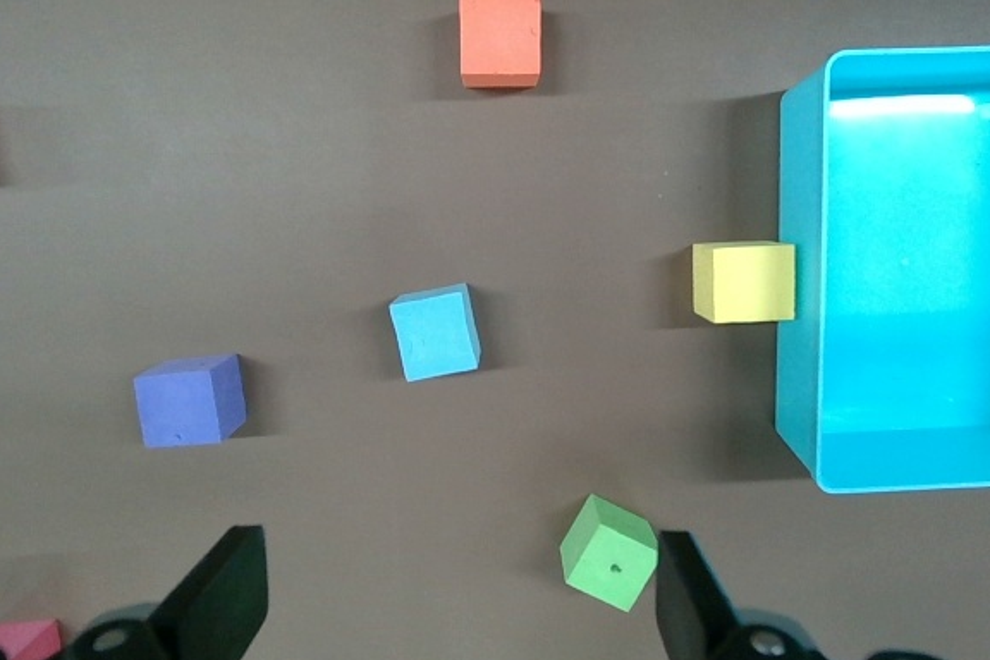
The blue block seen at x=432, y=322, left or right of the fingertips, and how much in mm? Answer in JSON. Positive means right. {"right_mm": -47}
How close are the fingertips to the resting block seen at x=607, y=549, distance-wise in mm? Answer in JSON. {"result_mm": 418}
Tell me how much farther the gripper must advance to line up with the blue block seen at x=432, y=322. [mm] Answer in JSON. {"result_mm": 357}
